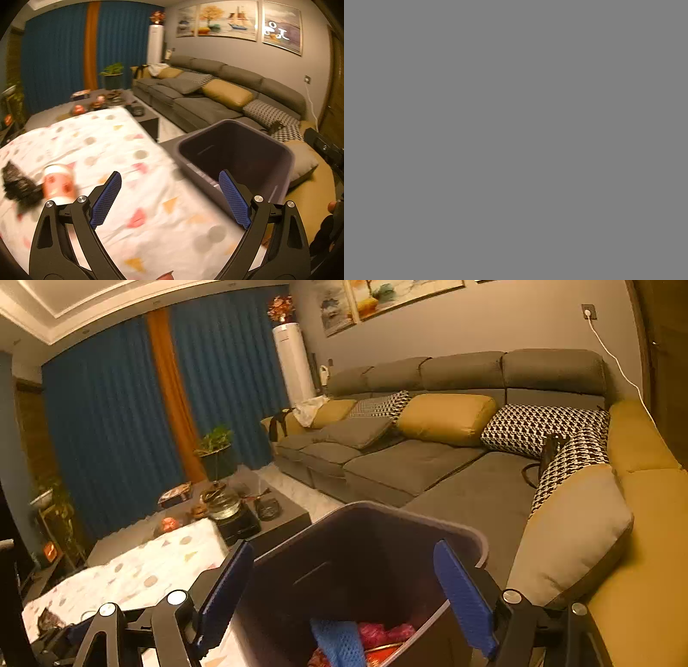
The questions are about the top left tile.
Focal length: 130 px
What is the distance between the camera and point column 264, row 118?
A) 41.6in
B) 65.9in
A
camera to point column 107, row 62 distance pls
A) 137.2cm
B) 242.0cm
B
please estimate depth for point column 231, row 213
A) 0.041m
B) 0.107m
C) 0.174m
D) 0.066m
C
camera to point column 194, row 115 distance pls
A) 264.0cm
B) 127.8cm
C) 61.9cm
B
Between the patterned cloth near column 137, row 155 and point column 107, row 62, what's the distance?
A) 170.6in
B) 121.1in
B
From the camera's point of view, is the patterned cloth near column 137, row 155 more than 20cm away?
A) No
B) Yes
B
